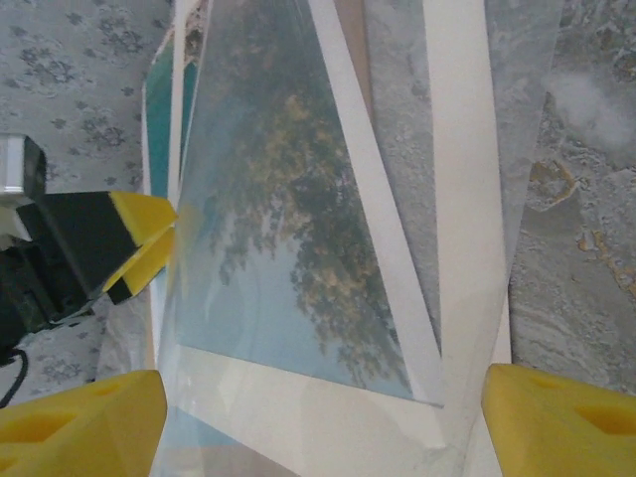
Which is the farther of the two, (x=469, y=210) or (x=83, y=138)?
(x=83, y=138)

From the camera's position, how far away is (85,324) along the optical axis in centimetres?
55.0

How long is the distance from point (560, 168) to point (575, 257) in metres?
0.03

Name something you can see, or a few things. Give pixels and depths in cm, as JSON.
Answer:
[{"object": "mat", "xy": [462, 198], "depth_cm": 14.3}]

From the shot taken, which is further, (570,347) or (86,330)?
(86,330)

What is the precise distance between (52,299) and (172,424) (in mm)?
172

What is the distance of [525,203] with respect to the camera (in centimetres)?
12.7

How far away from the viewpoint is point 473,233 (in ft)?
0.45

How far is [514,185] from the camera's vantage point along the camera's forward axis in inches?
5.09

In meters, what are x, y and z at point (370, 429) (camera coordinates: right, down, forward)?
(0.022, 0.082, 0.165)

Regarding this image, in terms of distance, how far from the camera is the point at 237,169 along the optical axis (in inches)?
10.63

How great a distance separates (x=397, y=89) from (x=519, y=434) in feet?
0.46

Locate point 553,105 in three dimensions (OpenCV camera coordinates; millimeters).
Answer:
(74, -42, 122)

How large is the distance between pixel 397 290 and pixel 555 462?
0.10m

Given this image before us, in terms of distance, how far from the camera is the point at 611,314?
4.21 inches

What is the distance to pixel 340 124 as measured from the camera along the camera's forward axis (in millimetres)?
195

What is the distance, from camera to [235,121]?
0.28m
